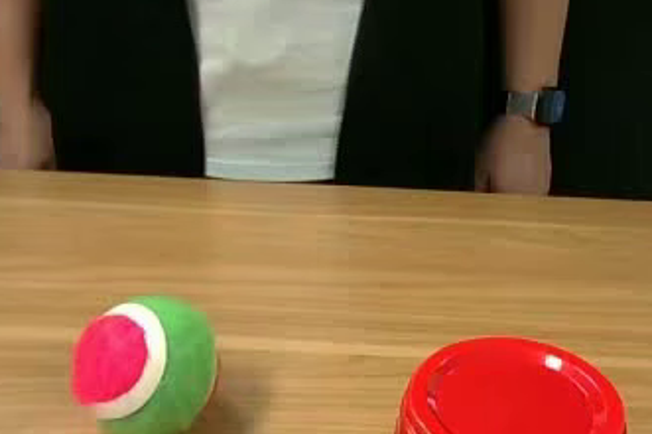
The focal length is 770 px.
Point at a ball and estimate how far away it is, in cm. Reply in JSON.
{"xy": [146, 363], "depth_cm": 32.6}
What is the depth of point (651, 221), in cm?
59.5
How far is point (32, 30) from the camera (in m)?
0.707
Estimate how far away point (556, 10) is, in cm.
68.4
